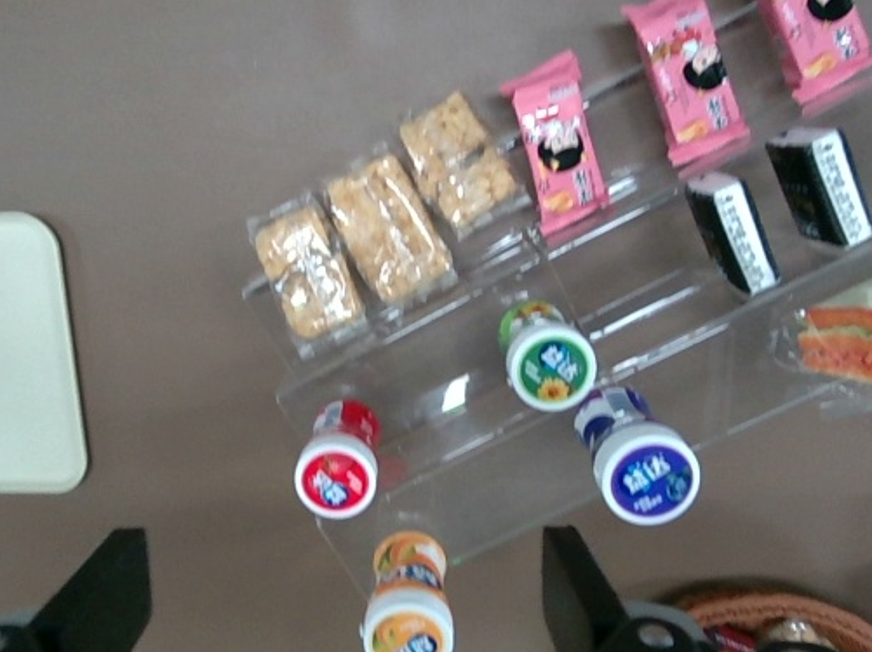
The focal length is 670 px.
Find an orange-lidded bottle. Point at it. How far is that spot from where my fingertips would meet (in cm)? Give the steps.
Where the fingertips would meet: at (351, 534), depth ≈ 15.5 cm
Orange-lidded bottle: at (411, 619), depth ≈ 39.5 cm
Ahead = object depth − fingertip depth = 39.5 − 15.5 = 24.0 cm
Right of the fingertips ≈ 2.0 cm
Down from the fingertips ≈ 13.4 cm
Distance = √(ahead² + right² + down²) = √(24.0² + 2.0² + 13.4²) = 27.6 cm
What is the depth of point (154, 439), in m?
0.627
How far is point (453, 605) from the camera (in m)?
0.652
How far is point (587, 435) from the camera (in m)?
0.418
